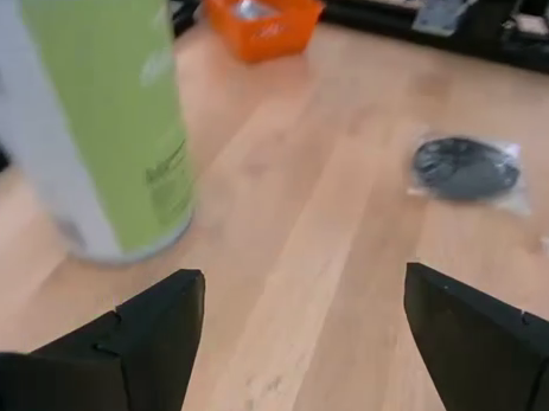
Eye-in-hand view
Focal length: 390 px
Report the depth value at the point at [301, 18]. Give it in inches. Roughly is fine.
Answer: The depth is 18 in.
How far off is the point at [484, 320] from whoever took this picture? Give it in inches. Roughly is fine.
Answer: The camera is 3 in from the point at [484, 320].
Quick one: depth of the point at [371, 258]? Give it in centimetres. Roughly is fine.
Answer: 29 cm or so.
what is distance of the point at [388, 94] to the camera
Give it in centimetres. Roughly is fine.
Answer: Somewhere near 44 cm.
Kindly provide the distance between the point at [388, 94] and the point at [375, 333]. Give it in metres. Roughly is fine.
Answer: ~0.29 m
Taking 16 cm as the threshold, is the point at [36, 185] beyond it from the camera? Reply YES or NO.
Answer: YES
